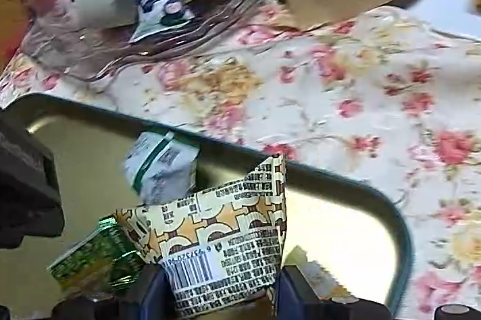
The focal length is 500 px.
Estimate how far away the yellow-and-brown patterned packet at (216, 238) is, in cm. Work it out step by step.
True size ~ 3.3 cm
Opposite edges: (200, 192), (240, 302)
Apparent size = sqrt((240 - 200)**2 + (302 - 192)**2) = 117 px
Depth = focal length * true size / apparent size = 500 * 3.3 / 117 = 14.1 cm
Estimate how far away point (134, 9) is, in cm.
36.6
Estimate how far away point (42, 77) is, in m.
0.388
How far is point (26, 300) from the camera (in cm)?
31.1
